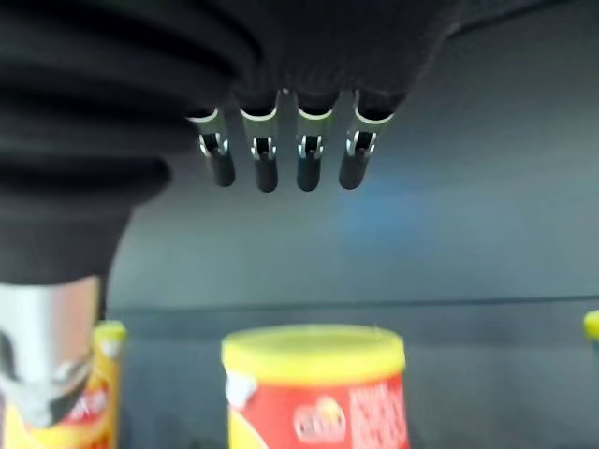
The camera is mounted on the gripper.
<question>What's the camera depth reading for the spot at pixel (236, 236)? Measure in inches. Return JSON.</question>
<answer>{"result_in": 15.1}</answer>
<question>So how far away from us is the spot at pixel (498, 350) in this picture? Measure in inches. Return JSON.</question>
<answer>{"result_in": 9.2}</answer>
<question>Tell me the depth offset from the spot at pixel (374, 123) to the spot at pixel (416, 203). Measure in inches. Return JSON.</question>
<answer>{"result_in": 7.1}</answer>
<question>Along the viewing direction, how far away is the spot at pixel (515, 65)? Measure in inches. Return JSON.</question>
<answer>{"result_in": 10.2}</answer>
